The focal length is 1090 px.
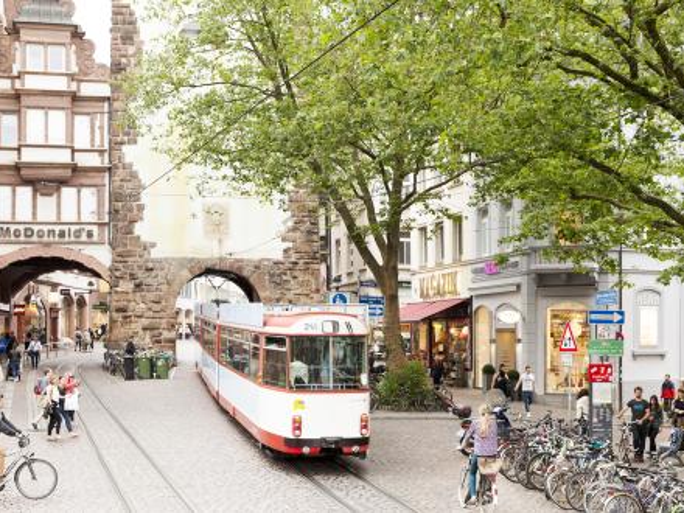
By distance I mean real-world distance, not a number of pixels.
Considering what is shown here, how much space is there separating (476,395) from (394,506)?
21362 mm

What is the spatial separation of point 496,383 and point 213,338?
827 centimetres

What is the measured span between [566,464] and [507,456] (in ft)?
8.60

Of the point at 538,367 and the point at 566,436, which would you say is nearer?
the point at 566,436

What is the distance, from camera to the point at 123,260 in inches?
1727

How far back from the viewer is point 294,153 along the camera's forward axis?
2815 centimetres

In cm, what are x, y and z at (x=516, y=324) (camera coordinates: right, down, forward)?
(580, 224, 3582)

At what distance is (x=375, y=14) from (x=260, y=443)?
28.2ft

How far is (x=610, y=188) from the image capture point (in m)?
20.8

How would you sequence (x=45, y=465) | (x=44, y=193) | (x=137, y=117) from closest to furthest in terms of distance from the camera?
(x=45, y=465)
(x=137, y=117)
(x=44, y=193)

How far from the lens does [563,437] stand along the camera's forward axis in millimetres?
17931

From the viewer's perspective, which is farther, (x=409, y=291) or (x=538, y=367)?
(x=409, y=291)

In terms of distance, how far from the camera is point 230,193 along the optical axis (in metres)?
42.0

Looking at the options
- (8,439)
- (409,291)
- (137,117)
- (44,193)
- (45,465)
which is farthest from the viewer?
(409,291)

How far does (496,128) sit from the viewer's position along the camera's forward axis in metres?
19.8

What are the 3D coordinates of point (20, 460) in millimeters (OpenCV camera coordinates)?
(-5274, 3361, 18036)

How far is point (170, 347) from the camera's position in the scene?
44.2 meters

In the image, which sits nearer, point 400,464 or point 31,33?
point 400,464

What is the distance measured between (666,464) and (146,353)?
26025 mm

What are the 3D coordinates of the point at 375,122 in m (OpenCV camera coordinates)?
(0.80, -3.23, 26.08)

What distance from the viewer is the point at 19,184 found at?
145 feet

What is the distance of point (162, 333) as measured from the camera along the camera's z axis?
4396 centimetres

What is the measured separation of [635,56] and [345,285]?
43053mm
